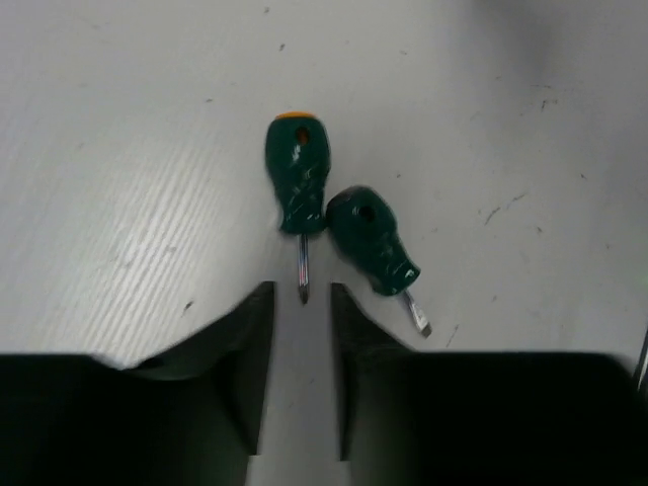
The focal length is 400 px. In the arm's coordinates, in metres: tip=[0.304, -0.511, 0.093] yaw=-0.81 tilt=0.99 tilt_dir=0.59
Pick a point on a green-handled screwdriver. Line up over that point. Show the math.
Green-handled screwdriver: at (298, 152)
Spot straight below the gripper: (276, 288)
Offset right in the picture ~ 0.005 m
Offset up in the picture ~ 0.065 m
Picture right, in the arm's axes = (cos(yaw), sin(yaw)) = (cos(-0.81), sin(-0.81)) = (0.689, -0.724)
Picture up, in the arm's axes = (-sin(yaw), cos(yaw)) = (0.724, 0.689)
Move = offset right * picture right + offset up * picture up = 0.005 * (0.689, -0.724) + 0.065 * (0.724, 0.689) = (0.051, 0.041) m
Target = tip + move = (0.304, -0.511) + (0.051, 0.041) = (0.355, -0.470) m
Length of the move = sqrt(0.051**2 + 0.041**2) = 0.065 m
Lined up to begin with (within 0.02 m)? 0.065 >= 0.02, so no
